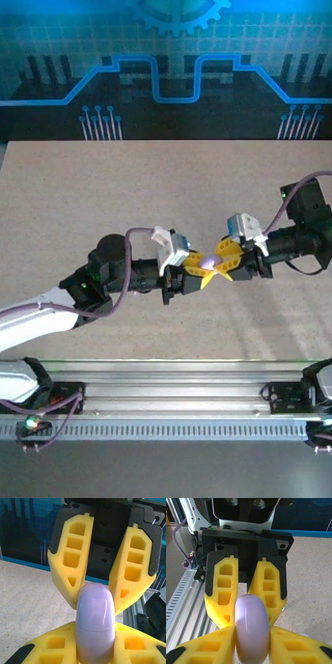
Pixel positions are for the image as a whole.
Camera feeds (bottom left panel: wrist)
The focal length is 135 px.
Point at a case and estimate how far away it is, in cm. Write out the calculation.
Pixel: (94, 619)
Edges: (75, 623), (115, 623)
Size in pixels = 115 - 75 = 40 px
True size ≈ 1.9 cm
Depth = focal length × true size / size in pixels = 135 × 1.9 / 40 = 6.4 cm
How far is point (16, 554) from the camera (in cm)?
72.1
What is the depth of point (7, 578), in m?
0.558
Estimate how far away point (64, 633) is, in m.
0.070
